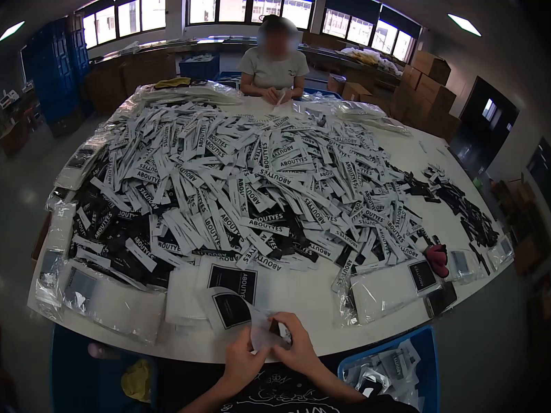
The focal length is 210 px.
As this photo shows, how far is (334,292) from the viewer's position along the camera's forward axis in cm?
47.0

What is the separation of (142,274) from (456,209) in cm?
127.9

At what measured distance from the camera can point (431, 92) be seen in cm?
218.7

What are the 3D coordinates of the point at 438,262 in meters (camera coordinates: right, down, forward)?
(0.492, 0.164, 0.475)

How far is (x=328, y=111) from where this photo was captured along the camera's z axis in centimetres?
107.5

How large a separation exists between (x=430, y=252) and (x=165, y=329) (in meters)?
0.74

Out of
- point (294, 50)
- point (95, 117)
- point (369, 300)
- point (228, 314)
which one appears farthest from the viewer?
point (95, 117)

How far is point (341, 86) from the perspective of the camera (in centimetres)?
285.7

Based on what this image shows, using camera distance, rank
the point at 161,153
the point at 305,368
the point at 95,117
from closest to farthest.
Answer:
the point at 305,368
the point at 161,153
the point at 95,117

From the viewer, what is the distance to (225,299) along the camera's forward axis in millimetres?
372

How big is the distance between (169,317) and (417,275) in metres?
0.62

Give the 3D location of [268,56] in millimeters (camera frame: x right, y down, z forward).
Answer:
(-25, -873, 1002)

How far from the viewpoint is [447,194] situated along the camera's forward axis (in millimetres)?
786

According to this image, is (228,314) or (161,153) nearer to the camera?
(228,314)

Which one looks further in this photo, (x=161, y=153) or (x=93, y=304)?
(x=161, y=153)

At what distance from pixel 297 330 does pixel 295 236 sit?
0.24 meters

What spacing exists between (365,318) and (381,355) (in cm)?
31.3

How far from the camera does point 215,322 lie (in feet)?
1.21

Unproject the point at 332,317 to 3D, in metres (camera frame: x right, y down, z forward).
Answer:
(0.134, 0.253, 0.425)

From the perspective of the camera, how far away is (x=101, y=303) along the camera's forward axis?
0.30m

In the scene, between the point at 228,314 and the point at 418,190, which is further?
the point at 418,190

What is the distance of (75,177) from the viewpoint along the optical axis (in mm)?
461

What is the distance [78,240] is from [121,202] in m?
0.17
